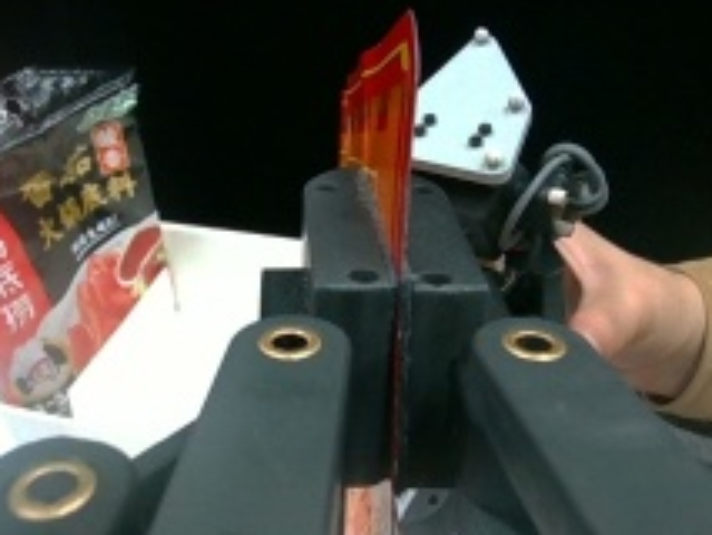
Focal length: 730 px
From where this photo was taken, how far away is the pouch at <28, 232>? 0.383 m
From where this photo was taken, how far away is point <610, 329>? 0.289 m
From where this photo was taken, how far away is point <68, 91>? 0.377 m
From where this photo was taken, how far away is point <676, 95>? 0.778 m
From where this photo was taken, how far away is point <606, 5>? 0.758 m
